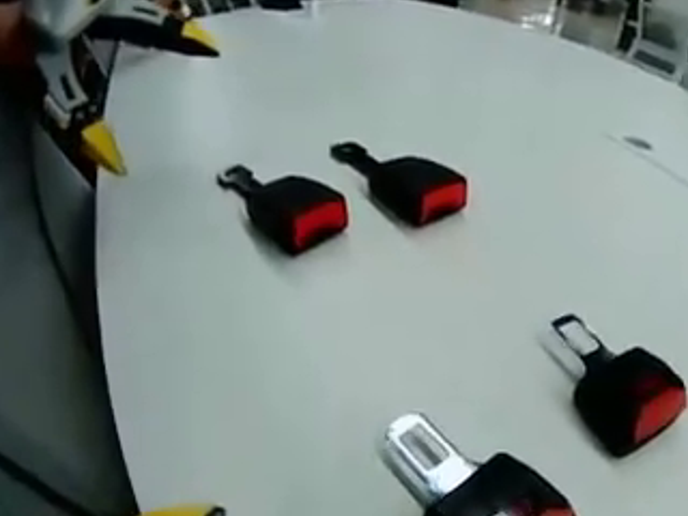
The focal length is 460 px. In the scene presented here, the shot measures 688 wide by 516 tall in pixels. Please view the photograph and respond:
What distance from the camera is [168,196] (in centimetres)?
38.7

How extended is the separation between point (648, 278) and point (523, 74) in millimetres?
559

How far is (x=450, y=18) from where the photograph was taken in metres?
1.240

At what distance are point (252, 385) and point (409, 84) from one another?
0.519m

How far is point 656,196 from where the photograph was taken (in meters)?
0.377

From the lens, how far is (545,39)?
107.0 cm

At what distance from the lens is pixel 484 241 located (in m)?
0.314

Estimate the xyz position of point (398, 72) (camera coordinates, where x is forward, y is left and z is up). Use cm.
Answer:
(67.4, -7.2, 29.3)

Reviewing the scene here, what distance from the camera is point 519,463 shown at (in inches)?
6.19

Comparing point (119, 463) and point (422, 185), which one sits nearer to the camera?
point (119, 463)

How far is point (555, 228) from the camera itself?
32.6 centimetres

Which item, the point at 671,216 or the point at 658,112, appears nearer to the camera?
the point at 671,216

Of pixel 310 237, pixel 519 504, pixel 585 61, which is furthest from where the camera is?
pixel 585 61

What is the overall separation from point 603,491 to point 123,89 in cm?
87.8

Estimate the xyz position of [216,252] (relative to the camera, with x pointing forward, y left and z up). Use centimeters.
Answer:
(31.8, 9.2, 0.6)

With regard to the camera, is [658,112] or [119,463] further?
[658,112]

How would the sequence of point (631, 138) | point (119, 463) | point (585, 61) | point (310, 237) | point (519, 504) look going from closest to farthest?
point (519, 504) < point (119, 463) < point (310, 237) < point (631, 138) < point (585, 61)

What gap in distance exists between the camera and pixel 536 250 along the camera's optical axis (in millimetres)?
305

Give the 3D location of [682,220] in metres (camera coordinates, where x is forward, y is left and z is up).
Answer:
(0.344, -0.313, 0.046)

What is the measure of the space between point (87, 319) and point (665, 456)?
1.254ft

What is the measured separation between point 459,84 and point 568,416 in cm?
54.7

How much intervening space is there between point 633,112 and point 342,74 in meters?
0.465

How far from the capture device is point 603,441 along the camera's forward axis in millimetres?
183
